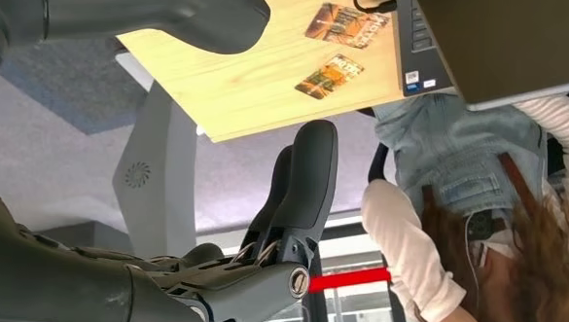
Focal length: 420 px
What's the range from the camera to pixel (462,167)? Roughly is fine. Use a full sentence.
The depth of pixel (462,167) is 80 cm.
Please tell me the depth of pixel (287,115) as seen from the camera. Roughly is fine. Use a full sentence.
Pixel (287,115) lies at roughly 63 cm from the camera.
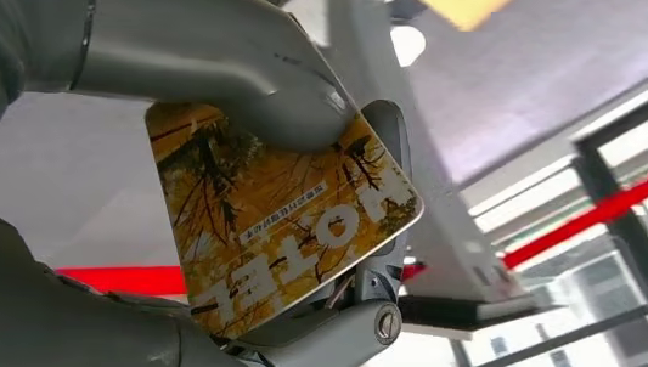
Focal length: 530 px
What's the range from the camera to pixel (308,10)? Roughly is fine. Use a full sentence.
The depth of pixel (308,10) is 166 cm.
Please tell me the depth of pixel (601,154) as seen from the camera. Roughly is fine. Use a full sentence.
Pixel (601,154) lies at roughly 379 cm from the camera.
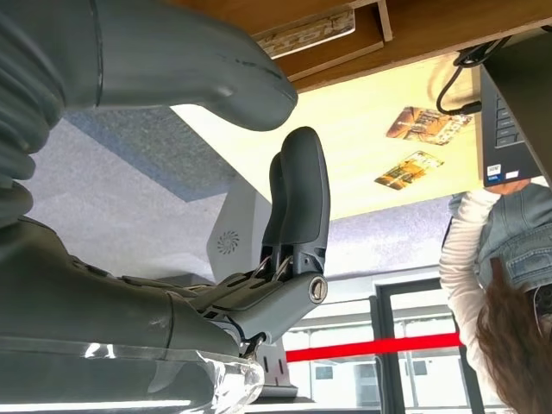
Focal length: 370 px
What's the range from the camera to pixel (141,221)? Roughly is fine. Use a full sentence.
The depth of pixel (141,221) is 249 cm.
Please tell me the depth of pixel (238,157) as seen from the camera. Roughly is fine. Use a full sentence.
Pixel (238,157) lies at roughly 47 cm from the camera.
